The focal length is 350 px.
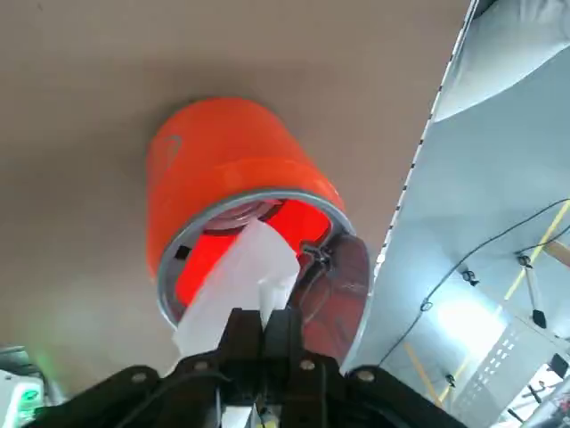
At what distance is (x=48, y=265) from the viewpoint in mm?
435

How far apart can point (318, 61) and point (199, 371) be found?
38.1 centimetres

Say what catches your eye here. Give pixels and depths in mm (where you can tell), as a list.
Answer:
- white tissue (238, 281)
- orange bin (217, 178): 248 mm

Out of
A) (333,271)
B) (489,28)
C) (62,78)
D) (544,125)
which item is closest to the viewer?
(333,271)

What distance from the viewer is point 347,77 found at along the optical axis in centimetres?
42.1

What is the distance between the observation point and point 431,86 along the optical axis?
18.31 inches

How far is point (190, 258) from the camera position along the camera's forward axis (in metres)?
0.26

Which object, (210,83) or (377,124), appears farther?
(377,124)

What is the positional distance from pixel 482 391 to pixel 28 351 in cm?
252.2

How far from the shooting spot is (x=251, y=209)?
47.5 cm

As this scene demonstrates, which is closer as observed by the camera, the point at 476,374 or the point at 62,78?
the point at 62,78

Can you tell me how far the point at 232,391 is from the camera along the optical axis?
0.11 meters

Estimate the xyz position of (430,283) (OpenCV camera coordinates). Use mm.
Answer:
(860, 399, 2067)

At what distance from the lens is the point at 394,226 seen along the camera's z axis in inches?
23.61

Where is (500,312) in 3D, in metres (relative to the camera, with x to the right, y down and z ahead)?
(1.449, 0.647, 2.332)

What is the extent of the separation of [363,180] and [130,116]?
12.86 inches

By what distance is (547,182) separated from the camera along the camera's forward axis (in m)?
1.87

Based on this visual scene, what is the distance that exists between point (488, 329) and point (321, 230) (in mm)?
2895
